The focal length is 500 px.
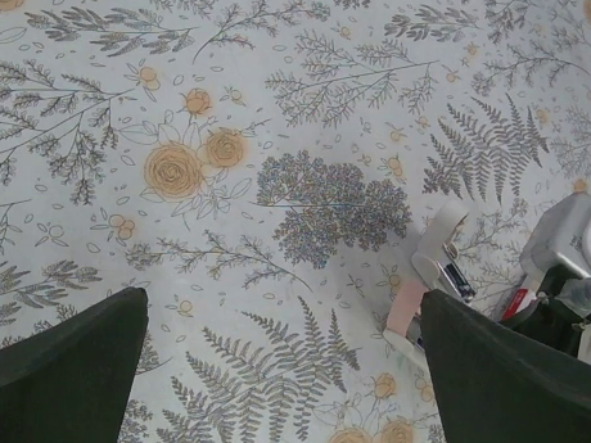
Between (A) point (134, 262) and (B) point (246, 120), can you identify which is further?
(B) point (246, 120)

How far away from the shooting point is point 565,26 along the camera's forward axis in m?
0.523

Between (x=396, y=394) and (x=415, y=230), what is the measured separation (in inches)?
5.13

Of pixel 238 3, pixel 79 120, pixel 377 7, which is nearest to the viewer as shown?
pixel 79 120

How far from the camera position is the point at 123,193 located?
0.331m

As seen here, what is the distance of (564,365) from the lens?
88 mm

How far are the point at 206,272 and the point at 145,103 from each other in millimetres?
125

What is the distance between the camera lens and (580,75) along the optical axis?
517mm

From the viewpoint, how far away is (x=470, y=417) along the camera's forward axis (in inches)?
4.25

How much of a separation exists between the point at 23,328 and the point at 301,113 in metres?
0.242

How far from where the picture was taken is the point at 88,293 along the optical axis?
1.022ft

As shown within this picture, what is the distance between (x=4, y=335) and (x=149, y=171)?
0.441 feet

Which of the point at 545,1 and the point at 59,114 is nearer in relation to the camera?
the point at 59,114

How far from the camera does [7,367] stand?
0.085 meters

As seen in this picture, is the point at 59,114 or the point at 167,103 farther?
the point at 167,103

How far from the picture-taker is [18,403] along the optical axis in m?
0.080

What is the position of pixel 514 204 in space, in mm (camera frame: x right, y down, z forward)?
(198, -15, 452)

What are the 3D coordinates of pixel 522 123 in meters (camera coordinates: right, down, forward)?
(0.214, -0.092, 0.474)

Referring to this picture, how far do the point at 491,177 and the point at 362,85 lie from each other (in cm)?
14.4

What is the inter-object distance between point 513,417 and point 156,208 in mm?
286

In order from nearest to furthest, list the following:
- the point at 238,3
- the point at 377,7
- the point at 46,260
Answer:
the point at 46,260, the point at 238,3, the point at 377,7

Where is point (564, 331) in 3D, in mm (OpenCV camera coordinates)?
(133, 55, 245)

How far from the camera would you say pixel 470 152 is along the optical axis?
44.5cm
